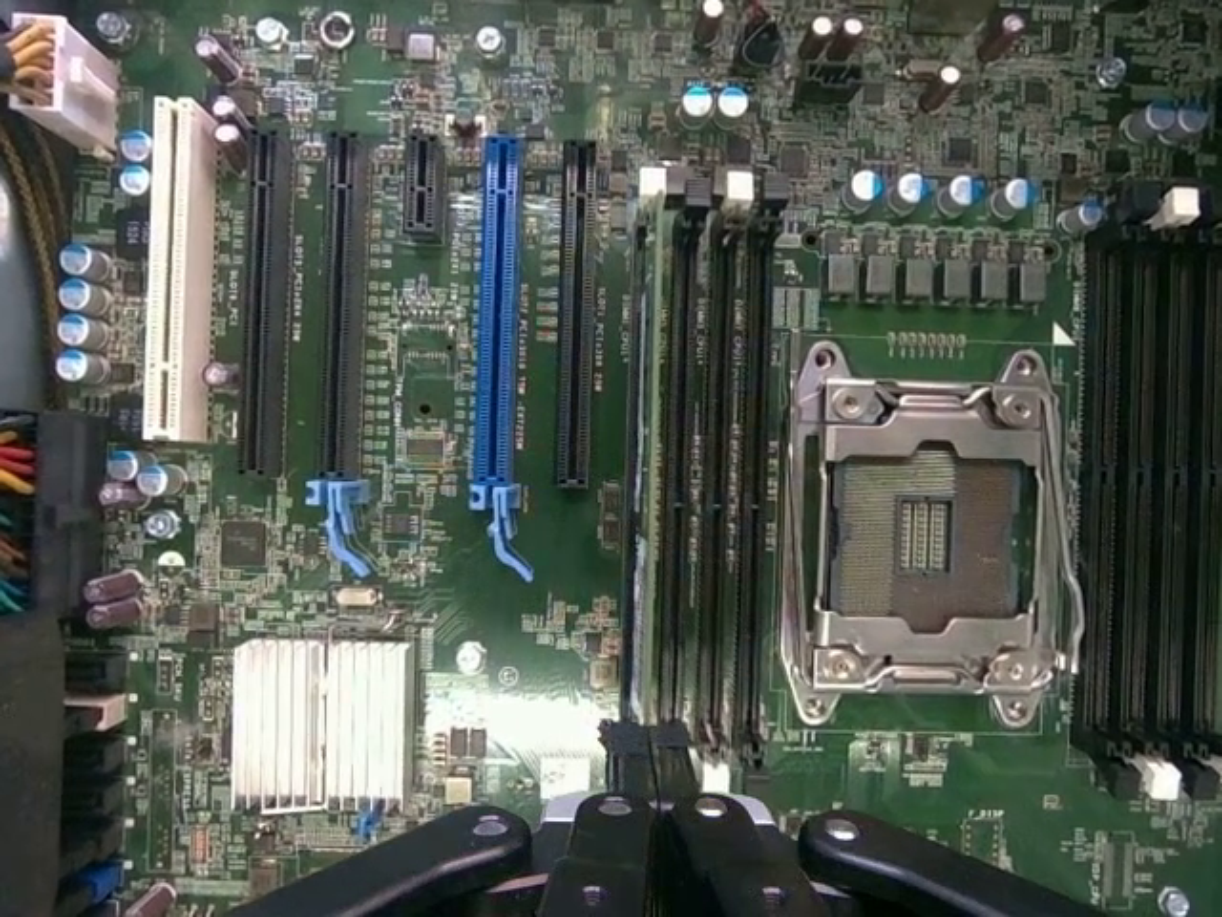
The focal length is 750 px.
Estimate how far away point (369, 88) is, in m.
0.203
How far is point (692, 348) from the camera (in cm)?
20.3
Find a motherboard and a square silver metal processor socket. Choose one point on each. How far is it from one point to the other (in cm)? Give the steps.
Motherboard: at (728, 371), depth ≈ 20.4 cm
Square silver metal processor socket: at (927, 505), depth ≈ 20.4 cm
Offset across the image ≈ 6.5 cm
Depth offset = 20.4 - 20.4 = 0.0 cm
Distance = √(offset across the image² + depth offset²) = √(6.5² + 0.0²) = 6.5 cm
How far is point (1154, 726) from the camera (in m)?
0.204
